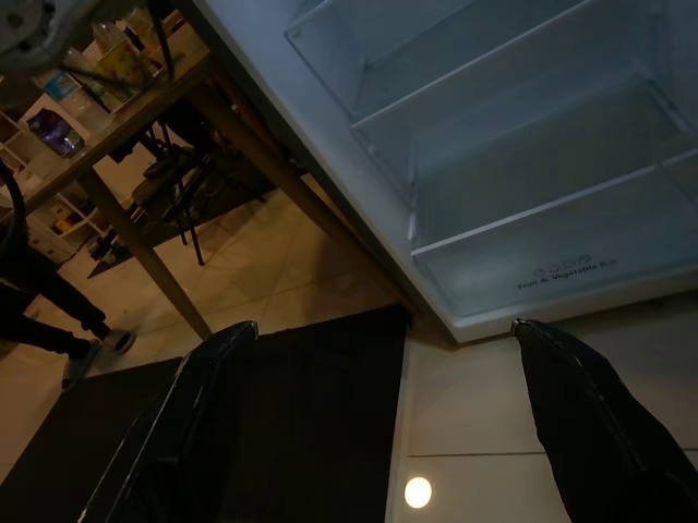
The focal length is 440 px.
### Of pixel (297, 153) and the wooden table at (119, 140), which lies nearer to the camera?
Pixel (297, 153).

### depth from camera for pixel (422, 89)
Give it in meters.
0.662 meters.

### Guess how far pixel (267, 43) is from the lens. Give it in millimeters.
605 millimeters.

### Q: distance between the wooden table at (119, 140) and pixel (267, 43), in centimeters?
40.1 centimeters.

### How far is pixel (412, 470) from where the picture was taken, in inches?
31.6 inches.

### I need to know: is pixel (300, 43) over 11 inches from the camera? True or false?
True.

